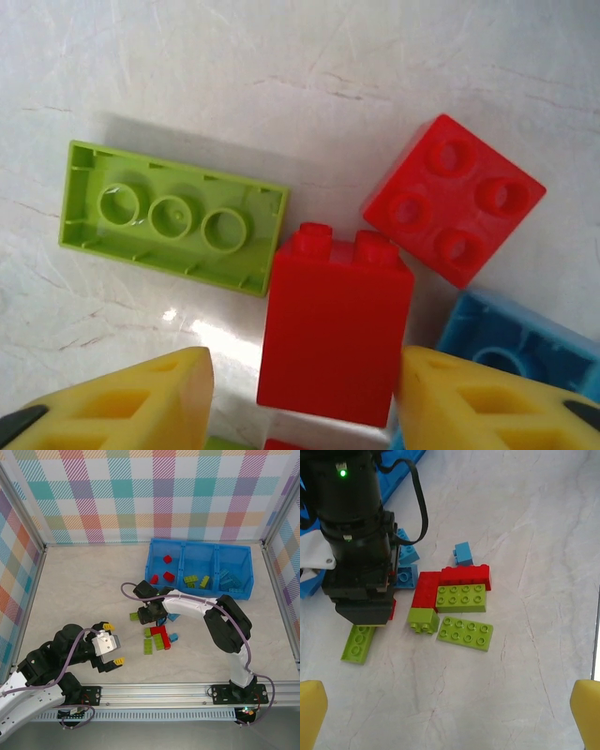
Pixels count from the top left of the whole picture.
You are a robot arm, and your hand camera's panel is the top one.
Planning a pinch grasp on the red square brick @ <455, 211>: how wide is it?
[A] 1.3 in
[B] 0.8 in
A
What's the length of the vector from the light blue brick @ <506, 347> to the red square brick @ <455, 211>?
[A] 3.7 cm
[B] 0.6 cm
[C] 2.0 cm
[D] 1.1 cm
A
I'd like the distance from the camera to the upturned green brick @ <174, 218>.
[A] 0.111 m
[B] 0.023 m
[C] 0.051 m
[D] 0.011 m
A
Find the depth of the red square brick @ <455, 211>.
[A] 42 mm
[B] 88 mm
B
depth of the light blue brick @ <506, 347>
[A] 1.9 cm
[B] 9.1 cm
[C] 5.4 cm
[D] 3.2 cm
B
